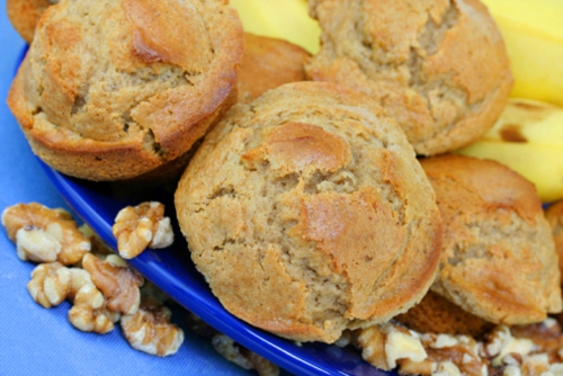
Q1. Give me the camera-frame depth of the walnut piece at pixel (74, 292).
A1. 254 mm

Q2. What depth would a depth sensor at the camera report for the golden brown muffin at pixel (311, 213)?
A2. 234 mm

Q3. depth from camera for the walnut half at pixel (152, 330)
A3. 258 mm

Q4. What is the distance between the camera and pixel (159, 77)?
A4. 248 mm

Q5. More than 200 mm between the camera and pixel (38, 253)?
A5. yes

